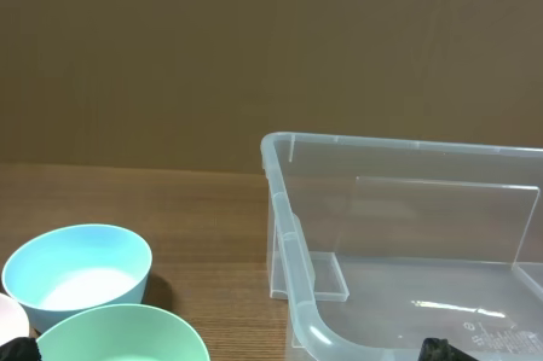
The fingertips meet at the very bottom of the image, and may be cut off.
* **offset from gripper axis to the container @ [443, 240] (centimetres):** 23 to the right; 13 down
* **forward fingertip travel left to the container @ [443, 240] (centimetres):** 30
